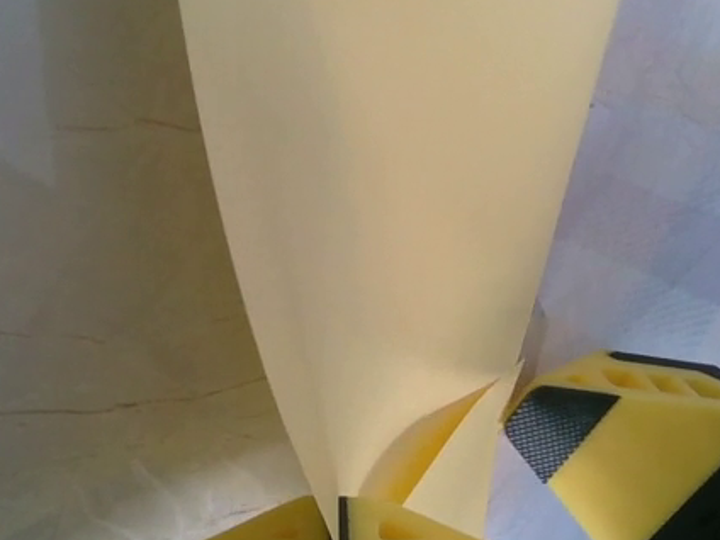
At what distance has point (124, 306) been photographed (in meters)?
0.074

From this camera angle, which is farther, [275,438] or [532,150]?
[532,150]

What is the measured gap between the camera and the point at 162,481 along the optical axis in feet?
0.296

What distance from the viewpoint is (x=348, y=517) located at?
81 mm

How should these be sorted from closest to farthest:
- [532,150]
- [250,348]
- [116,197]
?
[116,197], [250,348], [532,150]

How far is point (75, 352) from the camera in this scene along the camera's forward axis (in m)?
0.071

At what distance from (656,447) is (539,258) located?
58 millimetres

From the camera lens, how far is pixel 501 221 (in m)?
0.128

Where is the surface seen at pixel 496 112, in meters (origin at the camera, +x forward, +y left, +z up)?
(0.112, -0.023, 0.026)

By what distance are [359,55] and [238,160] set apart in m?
0.021

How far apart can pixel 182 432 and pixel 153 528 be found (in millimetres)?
16

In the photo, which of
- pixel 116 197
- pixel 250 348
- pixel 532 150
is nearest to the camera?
pixel 116 197

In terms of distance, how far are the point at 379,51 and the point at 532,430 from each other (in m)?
0.106

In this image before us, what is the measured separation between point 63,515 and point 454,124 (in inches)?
3.05

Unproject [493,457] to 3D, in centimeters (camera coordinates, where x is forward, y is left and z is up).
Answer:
(17.4, -3.5, -4.9)

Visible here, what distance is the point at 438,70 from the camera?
0.317 ft

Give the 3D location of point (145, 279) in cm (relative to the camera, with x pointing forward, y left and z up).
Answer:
(7.4, 2.4, -0.1)

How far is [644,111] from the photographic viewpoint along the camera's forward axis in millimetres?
156

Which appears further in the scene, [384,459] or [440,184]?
[384,459]

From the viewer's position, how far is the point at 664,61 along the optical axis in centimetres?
15.2

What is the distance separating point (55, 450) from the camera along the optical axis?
0.075m
